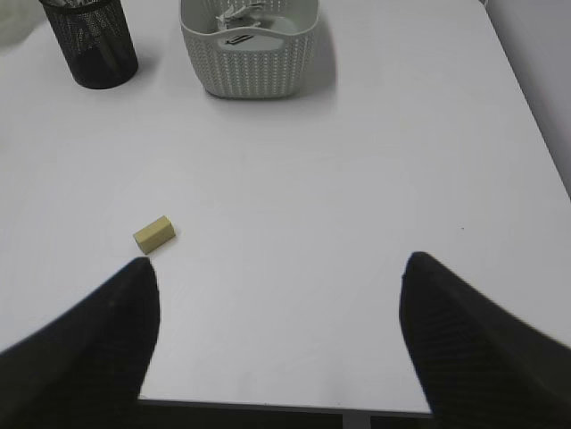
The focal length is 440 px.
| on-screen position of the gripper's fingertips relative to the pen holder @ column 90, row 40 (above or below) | below |
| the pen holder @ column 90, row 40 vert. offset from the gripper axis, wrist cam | 0.031 metres up |
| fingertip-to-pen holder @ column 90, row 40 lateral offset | 0.197 metres to the left |
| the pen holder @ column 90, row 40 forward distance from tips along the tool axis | 0.403 metres |
